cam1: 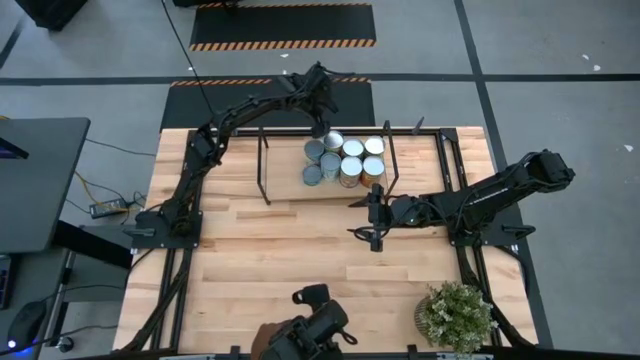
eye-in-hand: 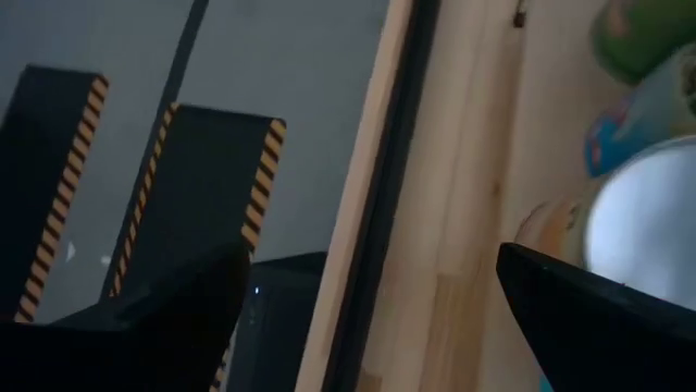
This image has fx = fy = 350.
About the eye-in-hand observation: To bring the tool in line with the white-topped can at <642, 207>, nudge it right.
